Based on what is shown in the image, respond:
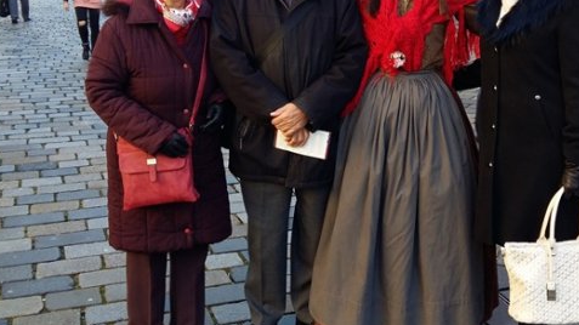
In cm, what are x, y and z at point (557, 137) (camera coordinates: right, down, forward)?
(101, -9, 312)

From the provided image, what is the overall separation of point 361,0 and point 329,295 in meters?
1.25

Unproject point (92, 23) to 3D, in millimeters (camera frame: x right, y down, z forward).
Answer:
(-2817, -2004, 12454)

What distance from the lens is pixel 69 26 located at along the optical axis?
17.0 metres

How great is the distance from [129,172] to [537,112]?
159 cm

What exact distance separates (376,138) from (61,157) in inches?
167

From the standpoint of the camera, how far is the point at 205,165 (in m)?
3.56

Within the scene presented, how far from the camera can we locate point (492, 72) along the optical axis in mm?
3227

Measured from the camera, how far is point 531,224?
128 inches

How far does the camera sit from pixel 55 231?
209 inches

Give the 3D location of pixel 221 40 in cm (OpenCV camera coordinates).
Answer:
(-27, -48, 339)

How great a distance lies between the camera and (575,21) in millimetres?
3002

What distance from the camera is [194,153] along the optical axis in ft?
11.5

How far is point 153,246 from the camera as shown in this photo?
3.52m

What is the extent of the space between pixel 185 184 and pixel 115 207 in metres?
0.32

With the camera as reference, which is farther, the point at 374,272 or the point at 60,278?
the point at 60,278

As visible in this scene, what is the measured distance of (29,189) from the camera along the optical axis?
619 centimetres

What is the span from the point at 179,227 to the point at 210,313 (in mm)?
799

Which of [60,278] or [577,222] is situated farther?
[60,278]

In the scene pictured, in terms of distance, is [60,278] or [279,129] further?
[60,278]

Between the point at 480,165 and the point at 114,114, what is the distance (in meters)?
1.45
